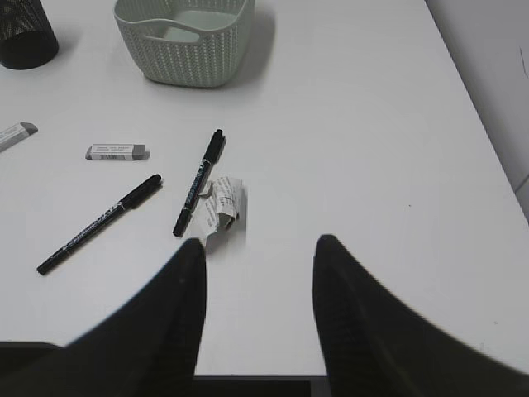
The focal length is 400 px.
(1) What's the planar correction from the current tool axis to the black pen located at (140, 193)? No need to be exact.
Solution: 116 mm left; 103 mm down
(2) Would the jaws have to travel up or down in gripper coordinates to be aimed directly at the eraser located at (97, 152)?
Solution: Down
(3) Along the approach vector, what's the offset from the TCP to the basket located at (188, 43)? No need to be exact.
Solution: 374 mm
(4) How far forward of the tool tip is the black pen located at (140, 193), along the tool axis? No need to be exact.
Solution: 267 mm
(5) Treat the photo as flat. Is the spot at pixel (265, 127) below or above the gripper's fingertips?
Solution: Above
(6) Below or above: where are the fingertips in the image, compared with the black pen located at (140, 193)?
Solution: Below
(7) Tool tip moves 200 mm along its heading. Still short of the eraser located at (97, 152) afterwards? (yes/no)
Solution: Yes
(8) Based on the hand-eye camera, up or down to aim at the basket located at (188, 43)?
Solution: Up
